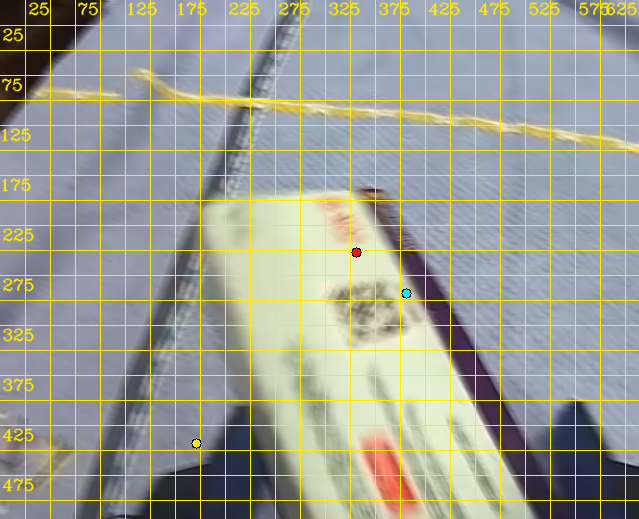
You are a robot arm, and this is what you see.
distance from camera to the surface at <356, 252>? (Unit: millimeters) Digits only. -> 130
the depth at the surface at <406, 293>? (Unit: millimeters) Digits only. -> 122
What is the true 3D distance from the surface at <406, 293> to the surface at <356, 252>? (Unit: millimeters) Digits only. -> 15
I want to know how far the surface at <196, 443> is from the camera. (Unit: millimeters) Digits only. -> 128
